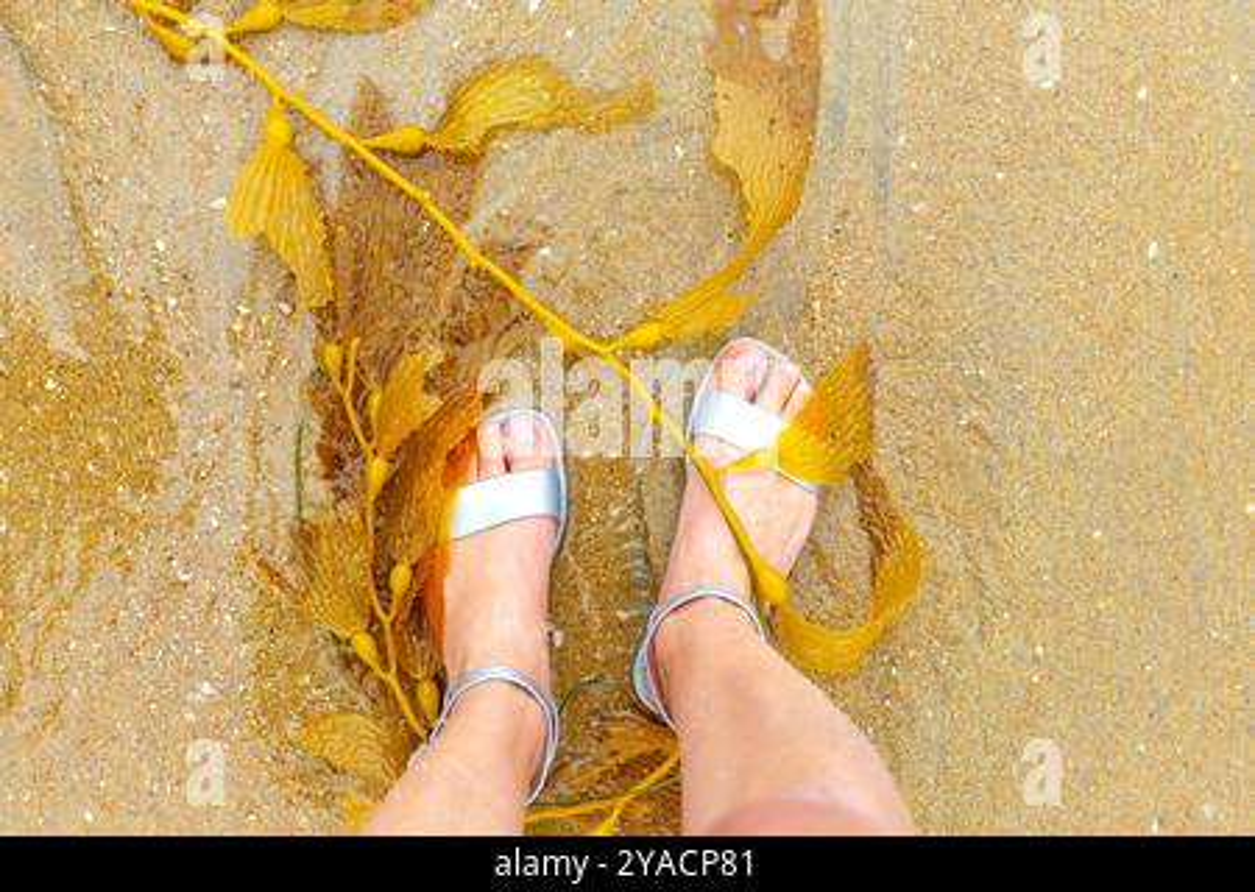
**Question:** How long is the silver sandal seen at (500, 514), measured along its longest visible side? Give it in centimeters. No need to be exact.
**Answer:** close to 25 centimeters

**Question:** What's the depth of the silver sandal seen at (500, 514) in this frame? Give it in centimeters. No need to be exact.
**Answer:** Approximately 115 centimeters.

